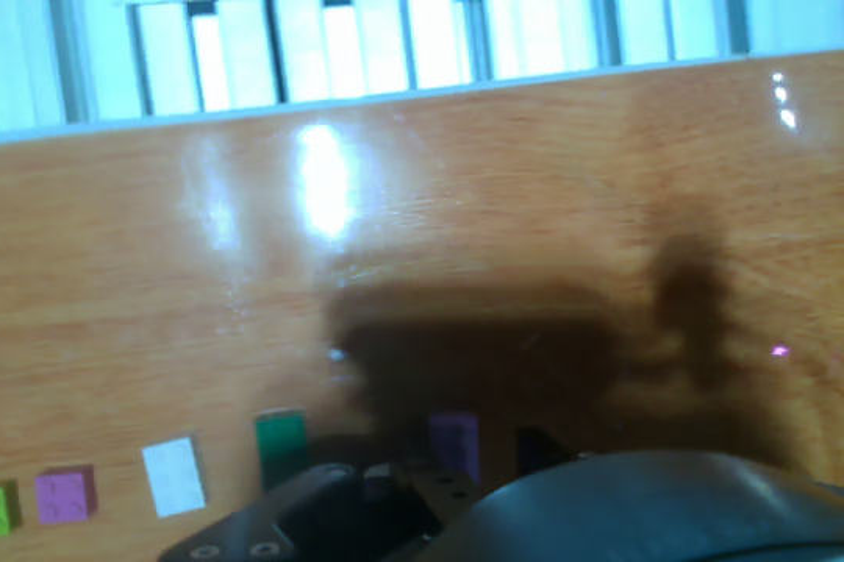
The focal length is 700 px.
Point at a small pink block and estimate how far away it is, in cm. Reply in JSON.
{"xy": [64, 484], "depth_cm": 23.6}
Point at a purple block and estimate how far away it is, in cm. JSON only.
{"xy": [454, 423], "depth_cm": 24.7}
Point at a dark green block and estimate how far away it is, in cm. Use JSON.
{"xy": [283, 442], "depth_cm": 24.1}
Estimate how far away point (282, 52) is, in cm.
24.4
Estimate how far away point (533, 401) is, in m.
0.25
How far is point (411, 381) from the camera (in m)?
0.25
